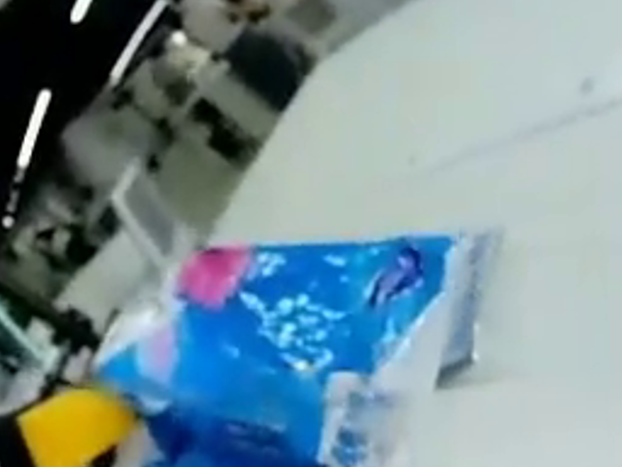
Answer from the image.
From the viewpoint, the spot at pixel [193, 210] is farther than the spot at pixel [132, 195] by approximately 316 centimeters.
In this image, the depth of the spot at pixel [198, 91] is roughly 448 centimeters.
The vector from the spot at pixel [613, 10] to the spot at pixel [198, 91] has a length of 441 centimeters.
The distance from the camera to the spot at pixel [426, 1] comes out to 89 centimeters.
